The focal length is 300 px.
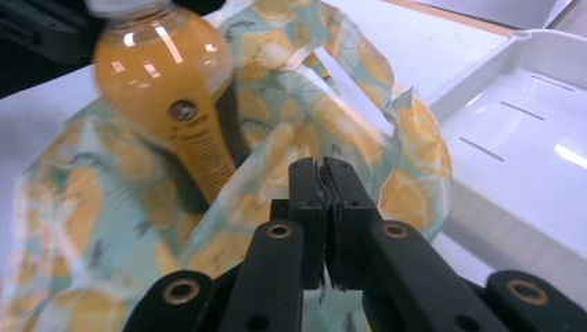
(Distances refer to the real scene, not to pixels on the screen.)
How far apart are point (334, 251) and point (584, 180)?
234mm

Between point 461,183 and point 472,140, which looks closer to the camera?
point 461,183

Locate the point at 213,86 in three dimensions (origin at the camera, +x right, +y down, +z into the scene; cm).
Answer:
(-3.3, -3.3, 12.7)

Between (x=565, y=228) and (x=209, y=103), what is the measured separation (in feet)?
0.749

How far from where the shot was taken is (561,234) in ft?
0.619

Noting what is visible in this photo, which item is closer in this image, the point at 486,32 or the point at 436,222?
the point at 436,222

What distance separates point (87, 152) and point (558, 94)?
362mm

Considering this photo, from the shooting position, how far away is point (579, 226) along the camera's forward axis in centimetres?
19.1

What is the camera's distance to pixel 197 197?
174mm

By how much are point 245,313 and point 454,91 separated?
0.814ft

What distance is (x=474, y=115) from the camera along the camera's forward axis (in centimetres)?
25.8

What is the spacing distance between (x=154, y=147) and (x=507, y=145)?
0.252 metres

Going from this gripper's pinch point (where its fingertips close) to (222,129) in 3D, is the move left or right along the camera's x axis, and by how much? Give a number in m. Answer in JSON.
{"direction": "left", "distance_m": 0.042}

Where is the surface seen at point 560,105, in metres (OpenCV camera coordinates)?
(0.229, -0.051, 0.256)

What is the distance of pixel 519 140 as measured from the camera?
23.7 cm

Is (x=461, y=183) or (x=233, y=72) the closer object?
(x=233, y=72)

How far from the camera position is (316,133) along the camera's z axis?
18.0cm

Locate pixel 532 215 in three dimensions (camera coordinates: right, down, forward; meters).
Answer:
(0.159, 0.033, 0.198)

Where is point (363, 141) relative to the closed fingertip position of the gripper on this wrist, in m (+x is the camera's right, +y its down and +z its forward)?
(0.028, -0.019, 0.044)

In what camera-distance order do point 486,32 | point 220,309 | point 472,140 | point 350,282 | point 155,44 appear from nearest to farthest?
1. point 220,309
2. point 350,282
3. point 155,44
4. point 472,140
5. point 486,32

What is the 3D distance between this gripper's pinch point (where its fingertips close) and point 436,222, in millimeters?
49

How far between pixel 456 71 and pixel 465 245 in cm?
19.6

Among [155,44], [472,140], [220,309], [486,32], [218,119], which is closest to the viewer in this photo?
[220,309]

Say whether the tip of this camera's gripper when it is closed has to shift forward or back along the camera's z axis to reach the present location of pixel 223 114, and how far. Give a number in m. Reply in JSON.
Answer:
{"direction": "forward", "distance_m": 0.027}

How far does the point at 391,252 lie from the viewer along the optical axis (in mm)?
63

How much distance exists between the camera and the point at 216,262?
0.143 meters

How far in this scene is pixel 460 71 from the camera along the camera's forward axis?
306mm
